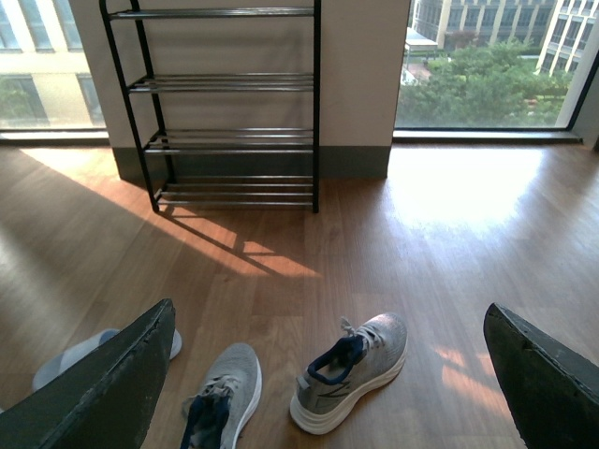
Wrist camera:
**whats closer to the camera pixel (137, 140) or pixel (34, 300)**
pixel (34, 300)

**What's the range from the camera to pixel (433, 274)? No need to be exact.**
approximately 0.87 meters

**Work out how far pixel (460, 249) is from the camera's viewpoint. No need to be exact.**
approximately 0.96 meters

**Which one is more distant from the lens: pixel (357, 375) or pixel (99, 158)?**
pixel (99, 158)

**From where this photo was taken, how far away is pixel (563, 261)? No need to be exact.**
approximately 0.91 meters

**How far from pixel (137, 140) is pixel (34, 300)? No need to be exact.**
approximately 0.51 meters

